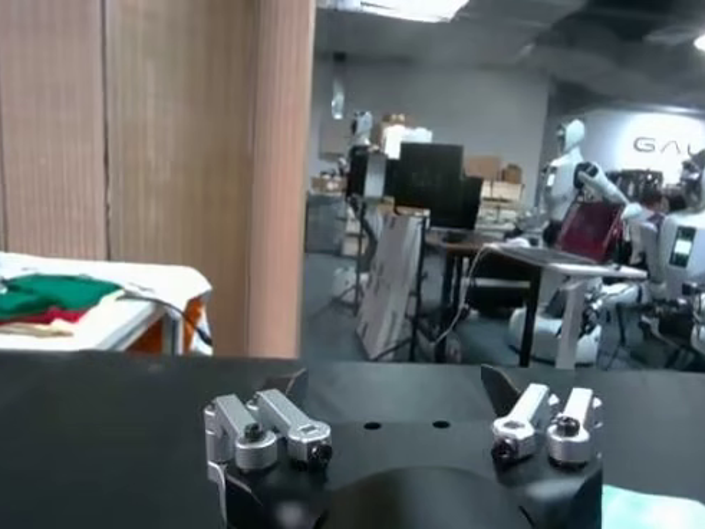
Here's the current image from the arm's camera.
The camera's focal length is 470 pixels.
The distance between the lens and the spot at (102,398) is 0.50 m.
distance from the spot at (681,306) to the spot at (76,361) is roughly 1.65 m
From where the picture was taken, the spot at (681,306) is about 1.46 m away.
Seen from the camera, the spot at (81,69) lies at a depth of 1.59 m.
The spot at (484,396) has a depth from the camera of 0.56 m.
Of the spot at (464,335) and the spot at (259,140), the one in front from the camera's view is the spot at (259,140).
